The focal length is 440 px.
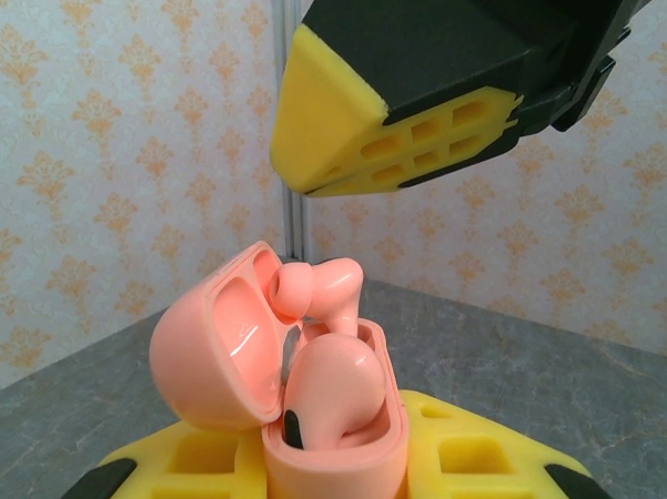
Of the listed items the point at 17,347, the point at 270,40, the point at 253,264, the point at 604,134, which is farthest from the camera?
the point at 270,40

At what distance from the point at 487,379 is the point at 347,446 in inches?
19.00

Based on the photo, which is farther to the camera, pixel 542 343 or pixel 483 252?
pixel 483 252

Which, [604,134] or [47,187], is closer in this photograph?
[47,187]

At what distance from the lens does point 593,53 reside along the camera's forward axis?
0.343 ft

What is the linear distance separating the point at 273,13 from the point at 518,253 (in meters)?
0.555

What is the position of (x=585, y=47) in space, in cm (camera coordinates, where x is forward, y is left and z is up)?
(10.4, -6.0, 4.8)

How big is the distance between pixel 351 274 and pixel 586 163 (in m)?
0.597

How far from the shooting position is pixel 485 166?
647 millimetres

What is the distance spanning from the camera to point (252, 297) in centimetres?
7.4

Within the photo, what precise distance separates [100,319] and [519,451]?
61.5 centimetres

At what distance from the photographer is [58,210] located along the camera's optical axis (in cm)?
50.4

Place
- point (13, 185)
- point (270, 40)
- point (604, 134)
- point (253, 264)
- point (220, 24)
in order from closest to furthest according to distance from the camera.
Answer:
point (253, 264)
point (13, 185)
point (604, 134)
point (220, 24)
point (270, 40)

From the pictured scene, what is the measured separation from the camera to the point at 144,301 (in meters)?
0.626

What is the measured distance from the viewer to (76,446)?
407 mm

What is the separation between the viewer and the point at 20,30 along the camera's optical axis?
0.442 metres

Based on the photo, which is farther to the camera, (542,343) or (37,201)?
(542,343)

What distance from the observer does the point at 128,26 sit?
0.531 m

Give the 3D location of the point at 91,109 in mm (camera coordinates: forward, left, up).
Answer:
(515, 287, 166)

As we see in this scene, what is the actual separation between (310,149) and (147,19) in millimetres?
559

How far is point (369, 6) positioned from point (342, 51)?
0.043ft

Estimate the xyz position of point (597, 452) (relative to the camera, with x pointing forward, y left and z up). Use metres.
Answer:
(0.397, -0.243, -0.188)

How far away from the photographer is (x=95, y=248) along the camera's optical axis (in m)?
0.551
